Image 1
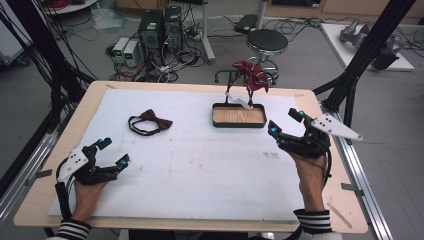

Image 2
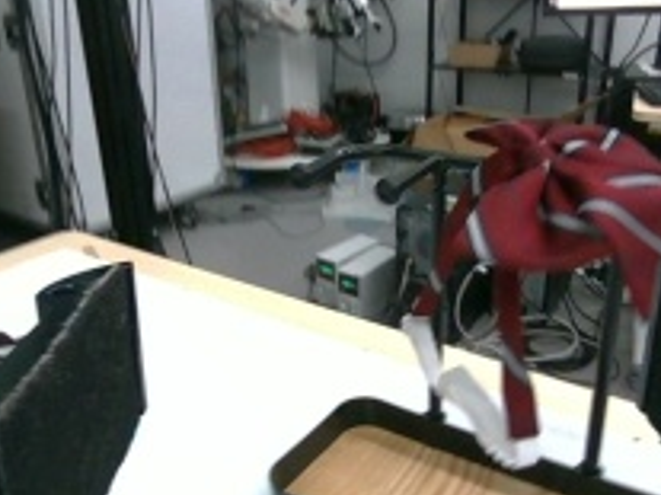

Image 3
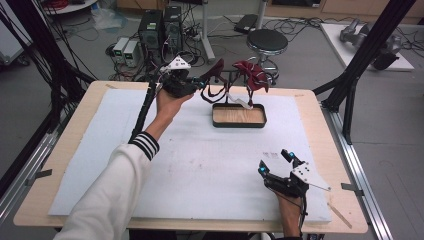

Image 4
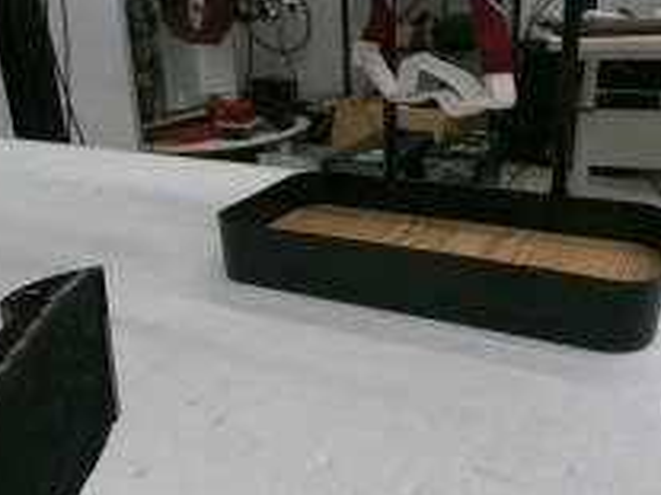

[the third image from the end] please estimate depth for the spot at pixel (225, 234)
The camera is 8.3 feet from the spot at pixel (225, 234).

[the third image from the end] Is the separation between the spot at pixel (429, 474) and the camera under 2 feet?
yes

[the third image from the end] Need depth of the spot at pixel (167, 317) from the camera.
I'd say 2.0 feet.

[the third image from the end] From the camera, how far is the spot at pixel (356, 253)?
The camera is 6.4 feet from the spot at pixel (356, 253).

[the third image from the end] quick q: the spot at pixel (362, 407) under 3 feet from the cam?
yes

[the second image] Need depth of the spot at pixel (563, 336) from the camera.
It's roughly 5.8 feet from the lens.

